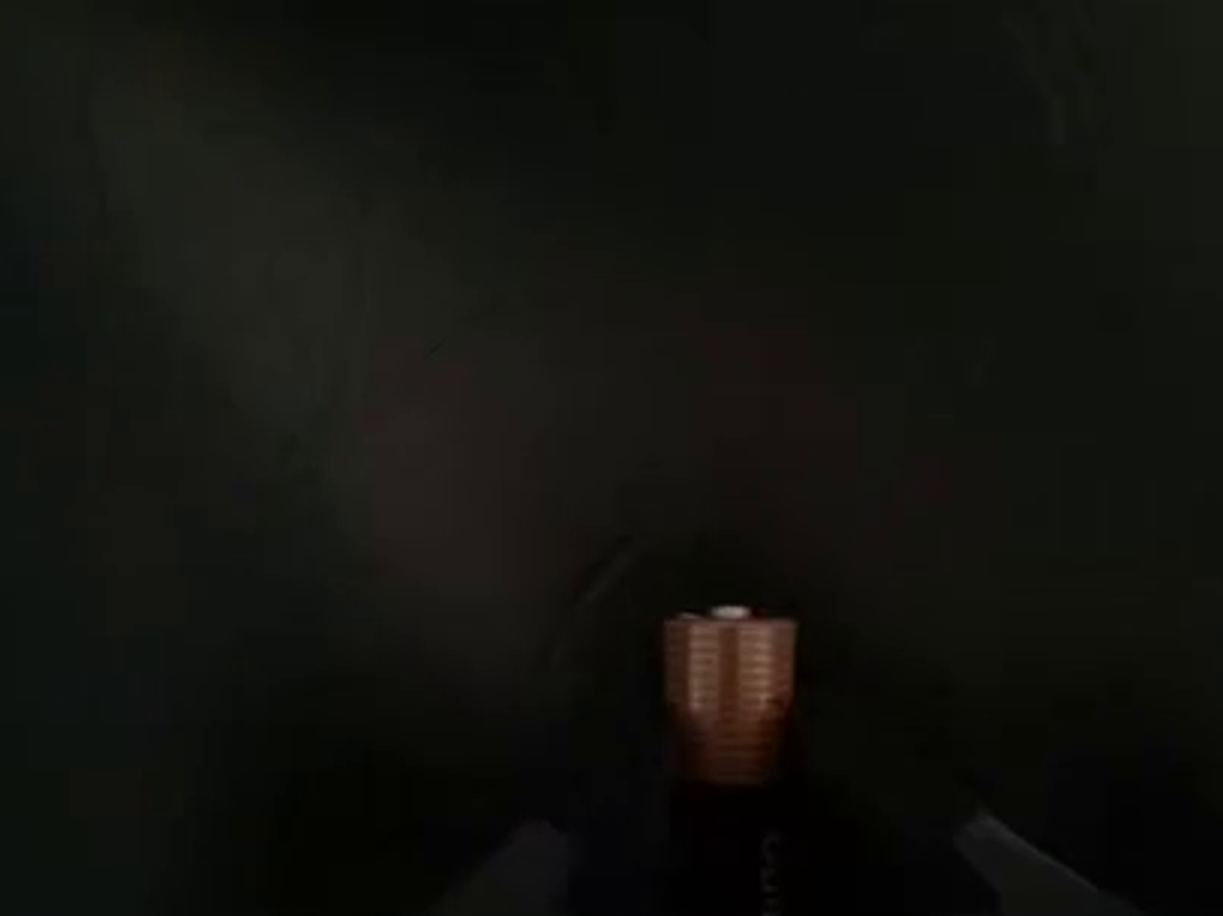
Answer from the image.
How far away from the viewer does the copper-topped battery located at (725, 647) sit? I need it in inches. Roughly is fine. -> 4 in.
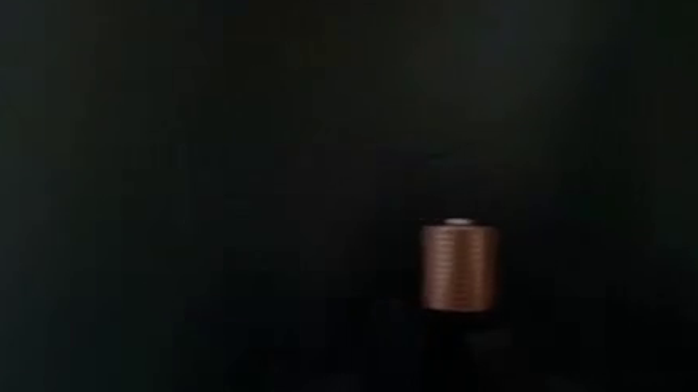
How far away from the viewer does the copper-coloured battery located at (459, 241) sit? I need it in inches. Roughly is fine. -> 4 in.
